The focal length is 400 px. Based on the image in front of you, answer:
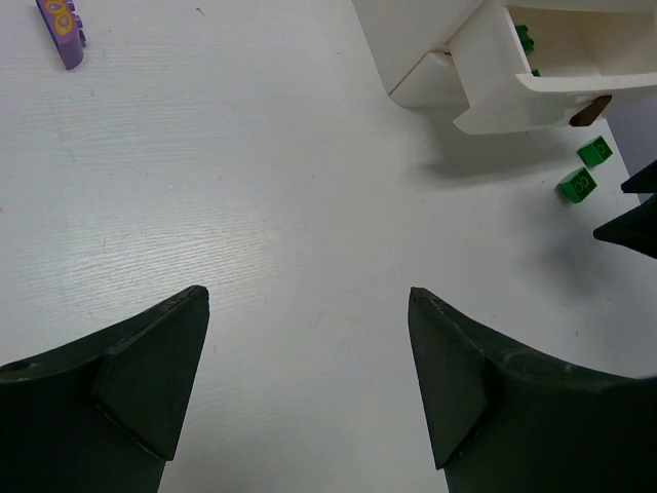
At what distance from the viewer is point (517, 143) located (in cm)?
52.6

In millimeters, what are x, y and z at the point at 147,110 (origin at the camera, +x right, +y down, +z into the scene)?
(-154, -124, 355)

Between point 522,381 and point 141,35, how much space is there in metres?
0.426

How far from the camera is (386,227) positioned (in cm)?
41.8

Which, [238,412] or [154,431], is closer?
[154,431]

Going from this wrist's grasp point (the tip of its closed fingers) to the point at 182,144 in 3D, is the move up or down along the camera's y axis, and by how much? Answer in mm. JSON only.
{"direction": "up", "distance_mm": 112}

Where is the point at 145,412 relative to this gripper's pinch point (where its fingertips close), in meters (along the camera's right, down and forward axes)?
(-0.038, 0.023, -0.051)

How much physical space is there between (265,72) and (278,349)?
275 mm

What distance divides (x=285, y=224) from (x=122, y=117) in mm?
169

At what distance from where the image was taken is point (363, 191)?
0.419 m

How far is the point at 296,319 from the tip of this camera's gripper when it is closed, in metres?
0.215

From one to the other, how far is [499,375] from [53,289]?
32.2 cm

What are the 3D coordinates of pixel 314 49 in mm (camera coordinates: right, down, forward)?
(-7, -220, 440)

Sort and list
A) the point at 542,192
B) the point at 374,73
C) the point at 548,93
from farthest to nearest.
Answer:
the point at 542,192
the point at 374,73
the point at 548,93

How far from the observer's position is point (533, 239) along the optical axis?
0.493m

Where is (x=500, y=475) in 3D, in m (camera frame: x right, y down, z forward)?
(0.034, 0.043, 0.076)

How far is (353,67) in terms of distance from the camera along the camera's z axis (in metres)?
0.454

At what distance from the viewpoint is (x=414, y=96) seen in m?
0.449

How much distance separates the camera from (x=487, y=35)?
1.145ft

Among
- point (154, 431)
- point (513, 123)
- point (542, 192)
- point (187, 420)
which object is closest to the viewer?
point (154, 431)

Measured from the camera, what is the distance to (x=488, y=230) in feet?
1.540

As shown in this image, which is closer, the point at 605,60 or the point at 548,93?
the point at 548,93

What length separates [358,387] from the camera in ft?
1.199

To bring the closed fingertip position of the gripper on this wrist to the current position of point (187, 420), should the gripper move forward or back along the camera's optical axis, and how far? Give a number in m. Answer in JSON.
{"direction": "forward", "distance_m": 0.159}

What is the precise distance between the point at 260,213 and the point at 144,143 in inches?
4.57

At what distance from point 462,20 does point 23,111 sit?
379mm
